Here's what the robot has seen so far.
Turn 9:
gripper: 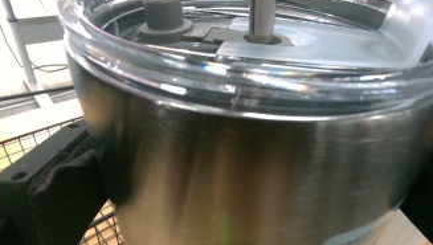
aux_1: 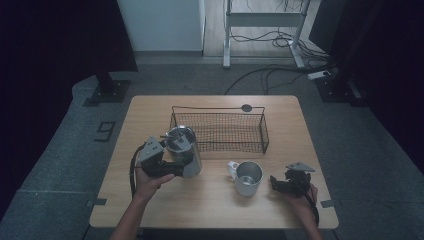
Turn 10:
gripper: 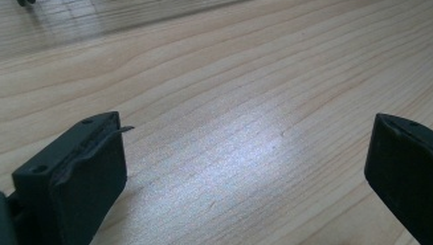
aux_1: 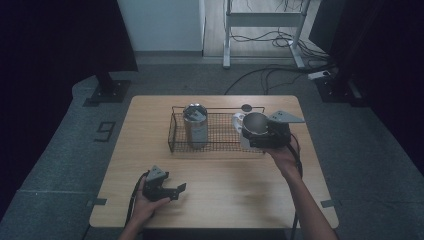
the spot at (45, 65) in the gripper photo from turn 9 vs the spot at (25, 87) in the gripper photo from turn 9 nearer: the spot at (25, 87) in the gripper photo from turn 9
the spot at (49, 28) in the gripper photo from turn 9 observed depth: 6 feet
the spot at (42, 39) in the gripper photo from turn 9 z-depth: 6 feet
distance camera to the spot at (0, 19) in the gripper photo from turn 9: 6 feet
